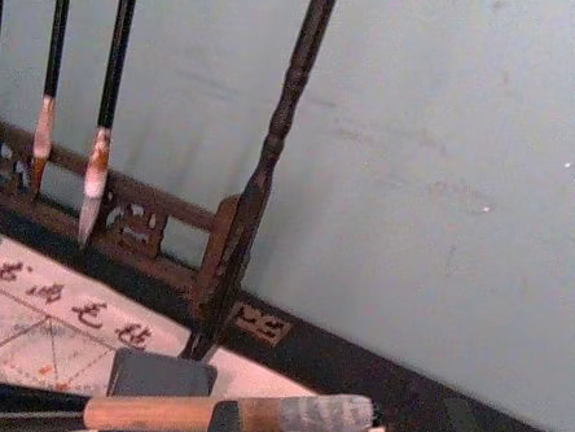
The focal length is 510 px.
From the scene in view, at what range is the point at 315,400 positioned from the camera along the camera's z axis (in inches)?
7.07

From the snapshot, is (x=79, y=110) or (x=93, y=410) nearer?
(x=93, y=410)

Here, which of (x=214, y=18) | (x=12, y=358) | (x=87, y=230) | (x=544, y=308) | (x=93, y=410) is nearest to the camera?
(x=93, y=410)

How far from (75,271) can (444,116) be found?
0.303 m

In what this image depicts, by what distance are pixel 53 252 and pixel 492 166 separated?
0.346 metres

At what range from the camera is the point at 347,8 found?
375mm

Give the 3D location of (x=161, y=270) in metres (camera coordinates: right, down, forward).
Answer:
(-0.083, 0.036, 0.342)

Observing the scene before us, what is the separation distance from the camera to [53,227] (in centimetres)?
35.3

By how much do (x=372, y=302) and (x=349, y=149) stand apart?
130 mm

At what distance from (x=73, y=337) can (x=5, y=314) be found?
0.046 metres

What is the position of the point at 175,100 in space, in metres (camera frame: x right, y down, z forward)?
(-0.093, -0.096, 0.440)

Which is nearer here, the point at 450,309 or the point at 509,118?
the point at 509,118

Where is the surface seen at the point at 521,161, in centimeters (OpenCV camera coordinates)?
(16.9, -4.0, 36.3)

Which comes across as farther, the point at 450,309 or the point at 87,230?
the point at 450,309

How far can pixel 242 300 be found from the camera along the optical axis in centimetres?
44.9

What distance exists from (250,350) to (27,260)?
0.601 feet

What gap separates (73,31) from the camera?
453mm

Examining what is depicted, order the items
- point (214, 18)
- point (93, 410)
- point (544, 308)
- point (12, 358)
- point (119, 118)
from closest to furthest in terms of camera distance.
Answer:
point (93, 410) < point (12, 358) < point (544, 308) < point (214, 18) < point (119, 118)

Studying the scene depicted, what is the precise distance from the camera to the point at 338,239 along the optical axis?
16.70 inches

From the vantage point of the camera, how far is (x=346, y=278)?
1.413 feet

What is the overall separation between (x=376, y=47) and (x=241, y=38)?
0.345 ft

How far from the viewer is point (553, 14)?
0.332m

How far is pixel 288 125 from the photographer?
296mm
